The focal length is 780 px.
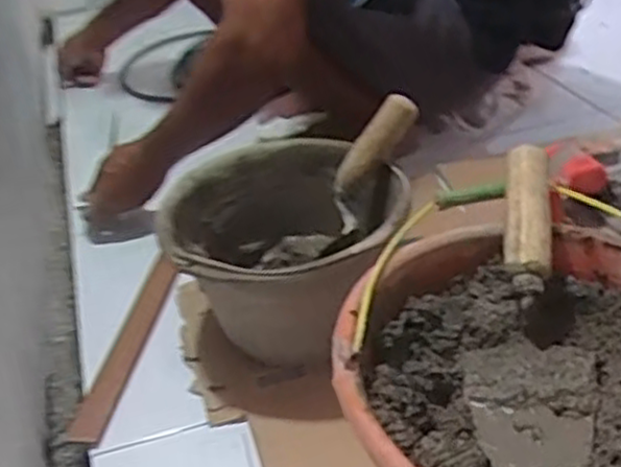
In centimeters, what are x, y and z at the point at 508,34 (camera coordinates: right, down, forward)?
(26.6, -26.6, 105.0)

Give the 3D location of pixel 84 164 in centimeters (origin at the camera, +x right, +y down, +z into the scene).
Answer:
(-42.6, -13.0, 145.0)

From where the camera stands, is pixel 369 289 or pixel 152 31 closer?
pixel 369 289

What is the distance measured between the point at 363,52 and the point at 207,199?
29.8 cm

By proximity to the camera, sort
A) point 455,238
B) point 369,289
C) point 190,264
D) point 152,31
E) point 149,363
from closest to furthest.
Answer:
point 369,289 → point 455,238 → point 190,264 → point 149,363 → point 152,31

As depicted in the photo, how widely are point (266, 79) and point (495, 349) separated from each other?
0.482 meters

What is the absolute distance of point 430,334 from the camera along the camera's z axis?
23.56 inches

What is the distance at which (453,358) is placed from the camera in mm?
586

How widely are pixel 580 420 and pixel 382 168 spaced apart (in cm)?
35.7

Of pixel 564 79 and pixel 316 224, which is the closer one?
pixel 316 224

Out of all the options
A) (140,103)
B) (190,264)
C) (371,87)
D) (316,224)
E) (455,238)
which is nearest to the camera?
(455,238)

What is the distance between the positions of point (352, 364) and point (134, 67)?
130.8 centimetres

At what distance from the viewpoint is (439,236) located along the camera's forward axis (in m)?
0.629

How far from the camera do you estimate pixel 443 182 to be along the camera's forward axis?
3.627 ft

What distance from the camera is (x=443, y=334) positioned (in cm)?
59.8

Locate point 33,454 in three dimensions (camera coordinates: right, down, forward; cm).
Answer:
(-23.7, 19.0, 66.0)

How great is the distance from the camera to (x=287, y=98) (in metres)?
1.209

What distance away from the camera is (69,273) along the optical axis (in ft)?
3.558

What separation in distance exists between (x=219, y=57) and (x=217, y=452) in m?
0.433

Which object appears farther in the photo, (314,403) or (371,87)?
(371,87)

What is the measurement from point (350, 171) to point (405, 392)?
1.059ft

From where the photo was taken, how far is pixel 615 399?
52.3 centimetres

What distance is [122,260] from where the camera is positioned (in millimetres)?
1095
